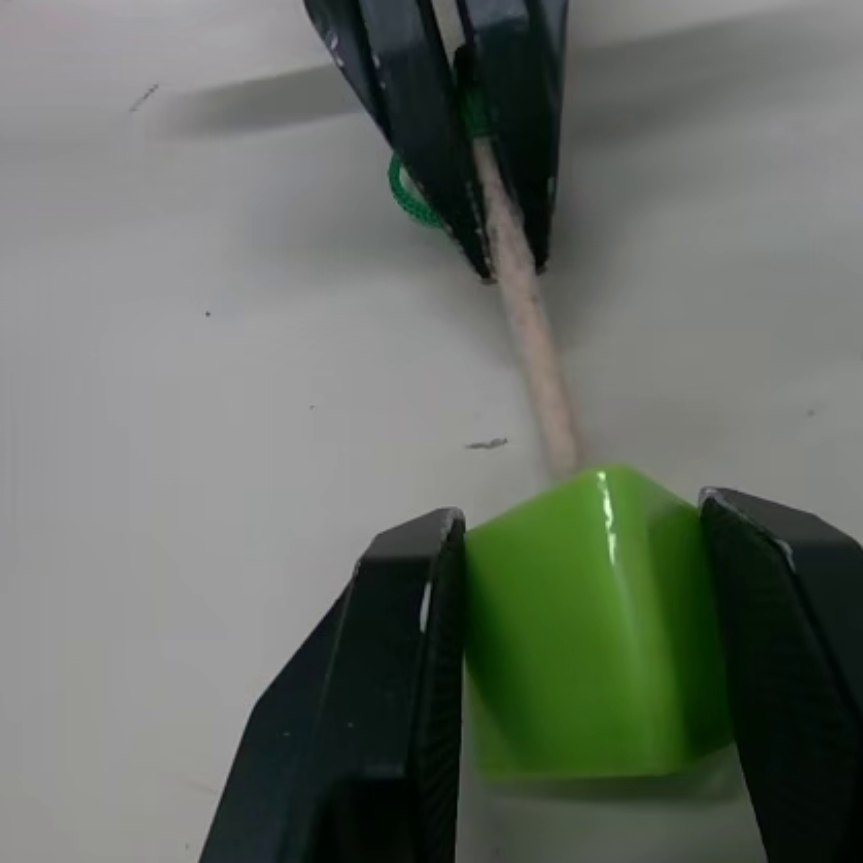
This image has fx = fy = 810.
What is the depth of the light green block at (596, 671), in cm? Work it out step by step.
Actual span ~ 3.1 cm
Endpoints: (574, 476), (609, 779)
Span in pixels = sqrt((609 - 574)**2 + (779 - 476)**2) = 305 px
Distance = focal length * actual span / span in pixels = 810 * 3.1 / 305 = 8.2 cm
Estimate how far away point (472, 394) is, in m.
0.117
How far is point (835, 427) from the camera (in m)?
0.107
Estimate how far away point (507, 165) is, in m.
0.107
